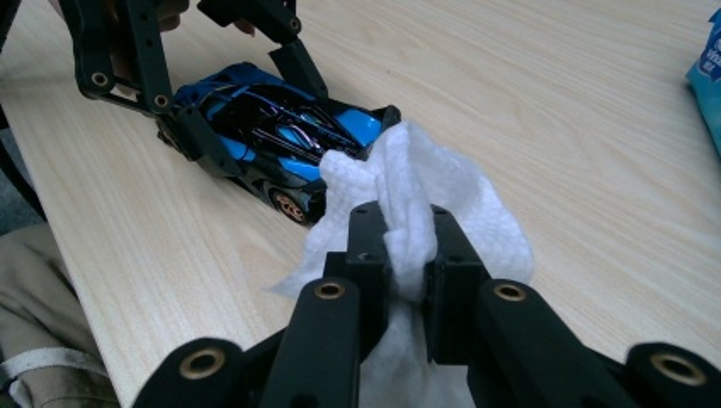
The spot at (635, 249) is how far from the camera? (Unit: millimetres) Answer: 165 millimeters
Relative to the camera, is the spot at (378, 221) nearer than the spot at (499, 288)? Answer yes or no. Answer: no
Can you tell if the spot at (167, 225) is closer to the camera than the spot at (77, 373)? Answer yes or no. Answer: yes
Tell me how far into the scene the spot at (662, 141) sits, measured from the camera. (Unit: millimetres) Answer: 206 millimeters
